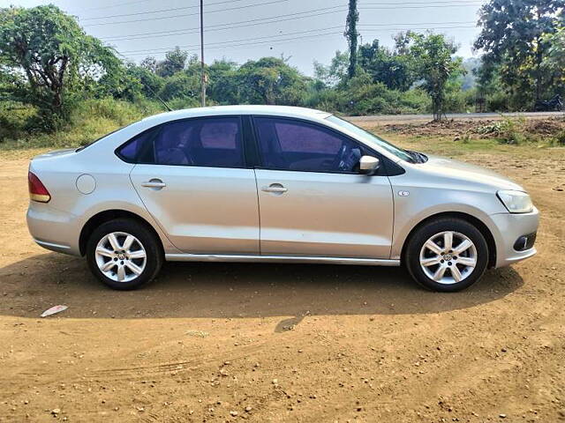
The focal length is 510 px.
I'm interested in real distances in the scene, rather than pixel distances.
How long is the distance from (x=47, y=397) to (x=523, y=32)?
38.8m

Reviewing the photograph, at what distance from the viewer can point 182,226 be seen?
4.54 metres

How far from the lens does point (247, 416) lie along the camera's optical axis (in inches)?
111

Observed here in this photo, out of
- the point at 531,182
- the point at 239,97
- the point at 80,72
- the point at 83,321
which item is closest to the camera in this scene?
the point at 83,321

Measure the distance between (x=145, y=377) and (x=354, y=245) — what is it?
207 centimetres

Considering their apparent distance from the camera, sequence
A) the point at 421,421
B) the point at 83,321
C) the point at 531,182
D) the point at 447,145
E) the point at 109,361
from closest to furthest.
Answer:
the point at 421,421 → the point at 109,361 → the point at 83,321 → the point at 531,182 → the point at 447,145

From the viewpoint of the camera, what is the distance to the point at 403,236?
442 centimetres

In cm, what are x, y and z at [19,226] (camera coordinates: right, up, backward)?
(-363, -21, -703)

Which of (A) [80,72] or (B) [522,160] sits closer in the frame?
(B) [522,160]

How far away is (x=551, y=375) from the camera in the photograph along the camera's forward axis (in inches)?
125

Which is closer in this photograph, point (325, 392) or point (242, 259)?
point (325, 392)

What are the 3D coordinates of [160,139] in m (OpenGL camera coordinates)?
(-1.11, 0.65, -4.63)

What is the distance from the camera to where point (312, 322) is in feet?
13.0

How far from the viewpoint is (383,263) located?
4496 millimetres

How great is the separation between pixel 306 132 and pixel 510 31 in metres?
36.6

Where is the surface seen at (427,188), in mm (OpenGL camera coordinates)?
(1246, 201, -4363)

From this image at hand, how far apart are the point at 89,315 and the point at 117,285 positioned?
466mm

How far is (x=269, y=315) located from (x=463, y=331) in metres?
1.49

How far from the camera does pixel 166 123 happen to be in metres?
4.66

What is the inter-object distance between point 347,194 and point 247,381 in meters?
1.86

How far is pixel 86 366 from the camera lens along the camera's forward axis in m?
3.39

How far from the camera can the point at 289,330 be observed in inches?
151

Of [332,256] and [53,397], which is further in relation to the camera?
[332,256]
